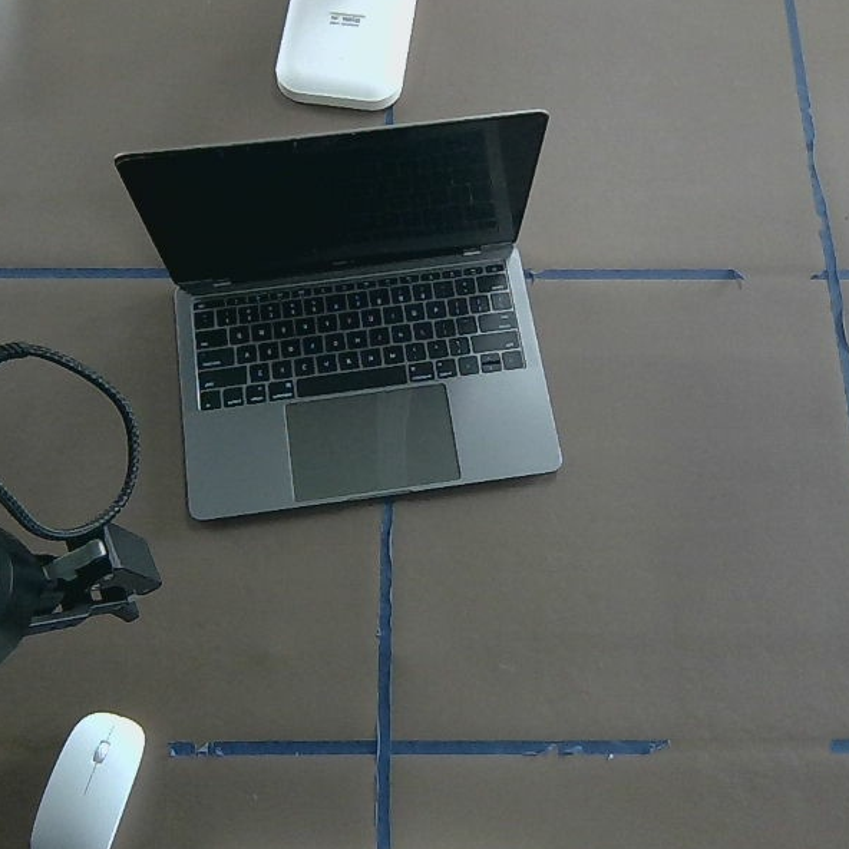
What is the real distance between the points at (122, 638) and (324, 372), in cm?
26.9
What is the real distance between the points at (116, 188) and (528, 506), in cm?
47.2
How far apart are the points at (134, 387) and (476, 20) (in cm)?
49.7
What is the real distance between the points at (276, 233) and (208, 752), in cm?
43.8
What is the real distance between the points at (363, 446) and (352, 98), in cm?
34.4
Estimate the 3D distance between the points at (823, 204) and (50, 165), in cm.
71.9
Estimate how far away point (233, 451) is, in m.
0.828
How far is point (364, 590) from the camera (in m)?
0.795
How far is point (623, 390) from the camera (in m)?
0.860
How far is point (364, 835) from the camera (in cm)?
73.5
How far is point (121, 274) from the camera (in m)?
0.893
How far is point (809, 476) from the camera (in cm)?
83.3
